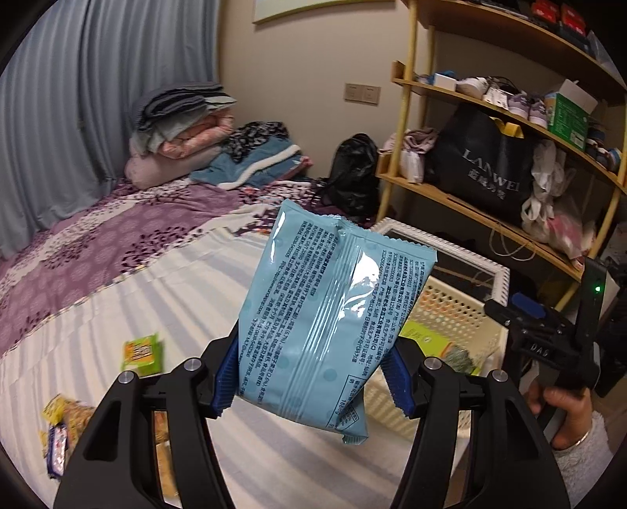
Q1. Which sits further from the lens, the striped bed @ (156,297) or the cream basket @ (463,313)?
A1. striped bed

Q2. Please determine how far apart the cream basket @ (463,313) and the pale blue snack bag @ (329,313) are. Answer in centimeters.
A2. 30.1

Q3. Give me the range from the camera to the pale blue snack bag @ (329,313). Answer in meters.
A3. 0.090

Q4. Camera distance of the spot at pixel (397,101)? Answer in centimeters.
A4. 79.0

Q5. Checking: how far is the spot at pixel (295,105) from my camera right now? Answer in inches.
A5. 43.6

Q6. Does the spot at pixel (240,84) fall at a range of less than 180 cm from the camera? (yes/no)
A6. yes

